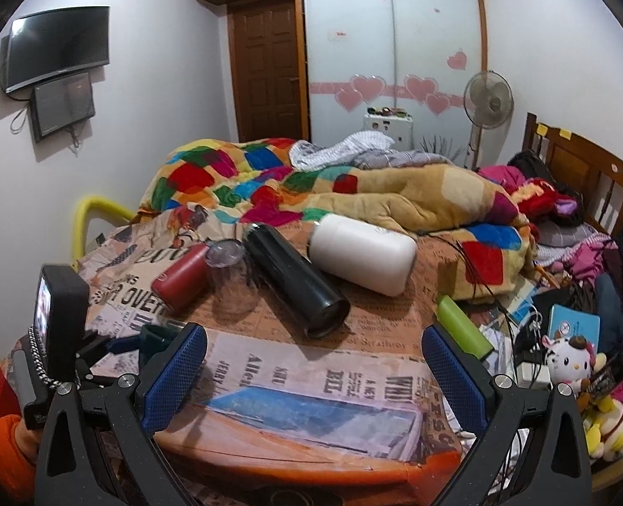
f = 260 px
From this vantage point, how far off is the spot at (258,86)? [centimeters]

231.7 cm

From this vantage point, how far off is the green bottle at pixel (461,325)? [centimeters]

41.4 cm

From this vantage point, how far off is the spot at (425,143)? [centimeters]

187.3 cm

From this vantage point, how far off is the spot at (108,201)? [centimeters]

112.9 cm

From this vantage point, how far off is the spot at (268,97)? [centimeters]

238.6 cm

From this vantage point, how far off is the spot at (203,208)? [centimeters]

63.4 cm

